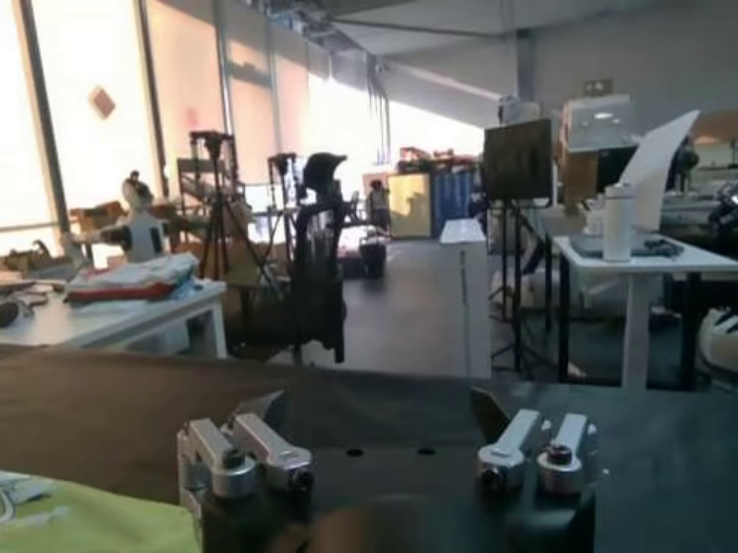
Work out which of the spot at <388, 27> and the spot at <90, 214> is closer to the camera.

the spot at <90, 214>

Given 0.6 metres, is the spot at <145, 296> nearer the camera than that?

no

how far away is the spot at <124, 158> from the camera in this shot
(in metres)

4.70 metres

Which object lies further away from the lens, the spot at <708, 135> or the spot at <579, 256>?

the spot at <708, 135>

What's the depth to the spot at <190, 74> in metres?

5.49 metres

